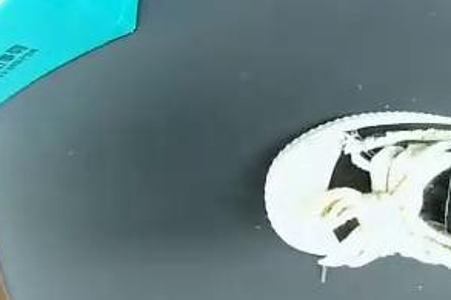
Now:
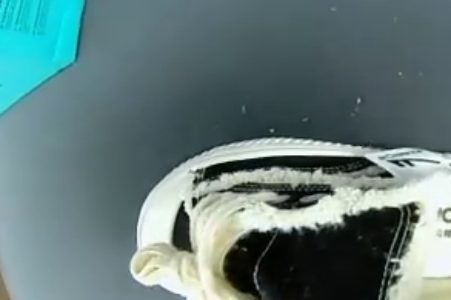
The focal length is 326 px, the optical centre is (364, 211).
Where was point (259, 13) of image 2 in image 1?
[367, 5]
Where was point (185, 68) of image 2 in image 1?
[293, 44]
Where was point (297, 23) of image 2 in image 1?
[402, 20]
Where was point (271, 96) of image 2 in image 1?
[384, 76]
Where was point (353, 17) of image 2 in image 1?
[446, 21]
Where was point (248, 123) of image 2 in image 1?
[363, 97]
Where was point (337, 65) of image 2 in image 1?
[437, 57]
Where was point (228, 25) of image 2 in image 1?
[337, 11]
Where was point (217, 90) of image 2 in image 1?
[331, 66]
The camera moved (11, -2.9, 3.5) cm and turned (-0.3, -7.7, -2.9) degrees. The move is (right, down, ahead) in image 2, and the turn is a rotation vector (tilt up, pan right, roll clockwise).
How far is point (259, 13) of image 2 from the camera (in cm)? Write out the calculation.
In image 1: (367, 5)
Lens distortion: too large to triangulate
Estimated depth ~ 18.0 cm
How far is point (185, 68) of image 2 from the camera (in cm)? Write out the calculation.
In image 1: (293, 44)
Lens distortion: too large to triangulate
Estimated depth ~ 19.0 cm
